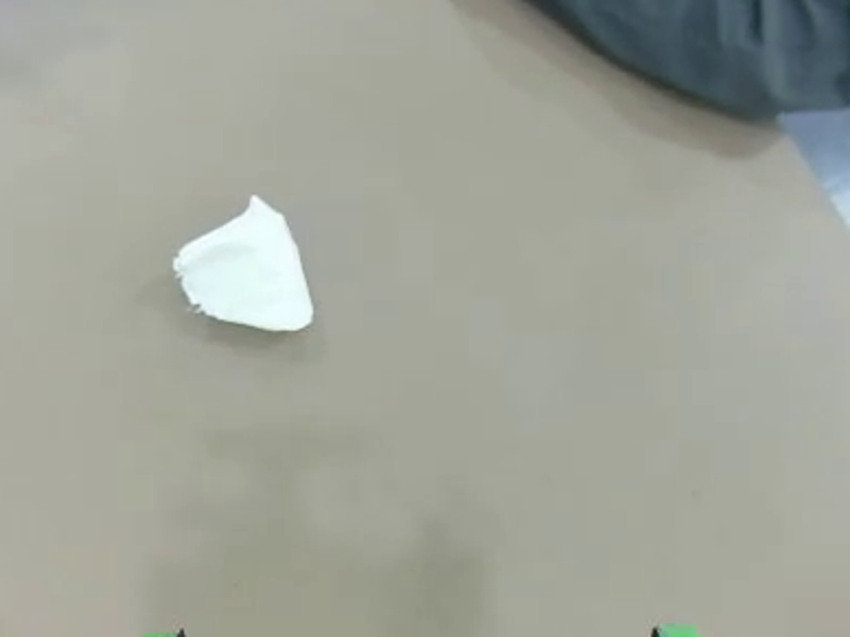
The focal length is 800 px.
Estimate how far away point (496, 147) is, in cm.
42.8
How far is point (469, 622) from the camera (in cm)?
39.5
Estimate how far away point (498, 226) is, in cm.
42.3
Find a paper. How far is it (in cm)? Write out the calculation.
Location: (242, 272)
Endpoints: (188, 298), (298, 254)
Size in pixels = √((298 - 188)² + (298 - 254)²) = 118 px
True size ≈ 5.7 cm
Depth = focal length × true size / size in pixels = 800 × 5.7 / 118 = 38.6 cm
